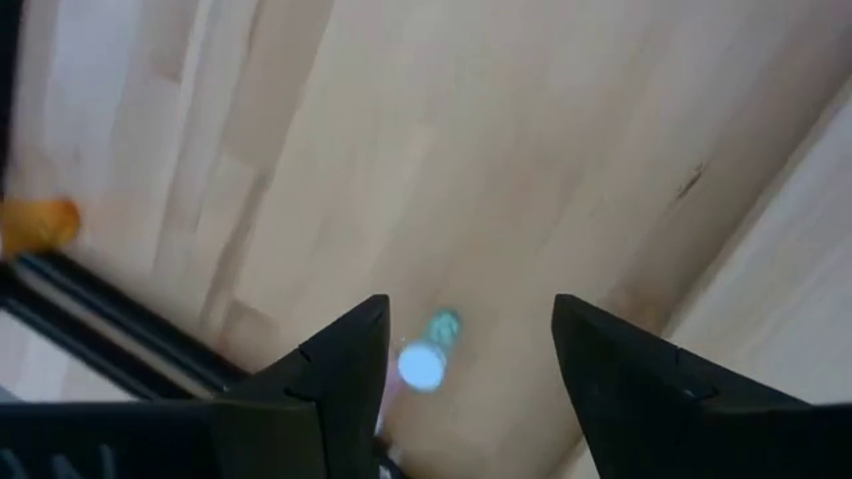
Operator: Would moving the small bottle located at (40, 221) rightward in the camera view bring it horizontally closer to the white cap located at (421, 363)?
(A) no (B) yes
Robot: B
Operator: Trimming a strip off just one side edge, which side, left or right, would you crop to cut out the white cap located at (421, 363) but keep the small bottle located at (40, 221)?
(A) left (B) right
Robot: B
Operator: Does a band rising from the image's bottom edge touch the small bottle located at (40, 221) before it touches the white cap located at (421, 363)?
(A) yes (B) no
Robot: B
